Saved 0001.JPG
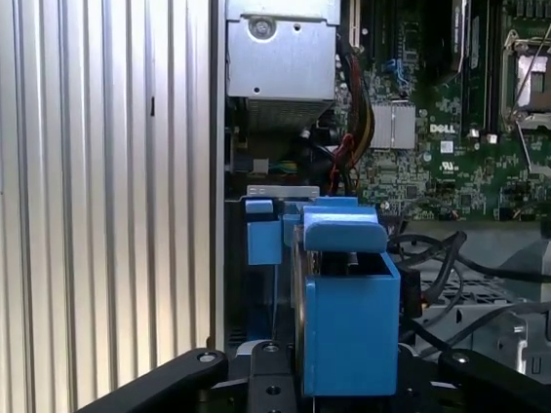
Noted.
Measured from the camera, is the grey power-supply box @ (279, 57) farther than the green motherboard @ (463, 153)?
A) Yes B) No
B) No
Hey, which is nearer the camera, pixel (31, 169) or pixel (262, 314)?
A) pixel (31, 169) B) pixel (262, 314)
B) pixel (262, 314)
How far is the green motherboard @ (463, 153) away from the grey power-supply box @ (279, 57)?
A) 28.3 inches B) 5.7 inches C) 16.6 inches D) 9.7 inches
D) 9.7 inches
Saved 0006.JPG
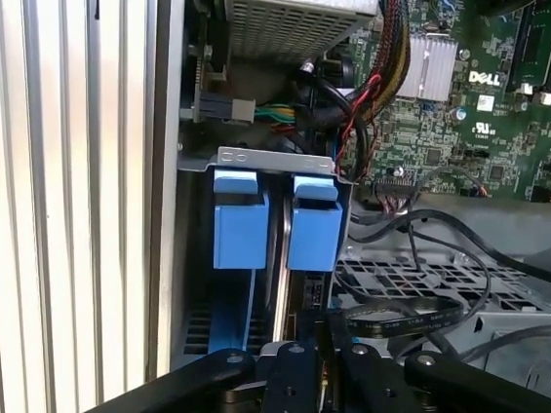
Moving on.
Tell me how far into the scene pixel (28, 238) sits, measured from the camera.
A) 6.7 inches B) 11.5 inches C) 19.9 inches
B) 11.5 inches
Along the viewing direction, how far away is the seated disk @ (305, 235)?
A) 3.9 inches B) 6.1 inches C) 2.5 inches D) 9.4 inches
B) 6.1 inches
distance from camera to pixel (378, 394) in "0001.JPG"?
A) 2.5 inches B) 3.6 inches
B) 3.6 inches
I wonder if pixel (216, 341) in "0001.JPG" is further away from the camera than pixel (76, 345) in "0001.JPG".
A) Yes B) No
B) No
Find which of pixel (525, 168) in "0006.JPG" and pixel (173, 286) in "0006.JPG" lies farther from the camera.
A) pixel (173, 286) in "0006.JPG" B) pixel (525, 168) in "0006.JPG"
B) pixel (525, 168) in "0006.JPG"
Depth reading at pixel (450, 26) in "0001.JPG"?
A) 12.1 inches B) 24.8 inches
A) 12.1 inches
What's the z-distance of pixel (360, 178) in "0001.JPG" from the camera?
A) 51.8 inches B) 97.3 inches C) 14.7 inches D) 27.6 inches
C) 14.7 inches
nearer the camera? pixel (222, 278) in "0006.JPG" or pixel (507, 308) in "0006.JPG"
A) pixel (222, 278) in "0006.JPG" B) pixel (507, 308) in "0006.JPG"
B) pixel (507, 308) in "0006.JPG"
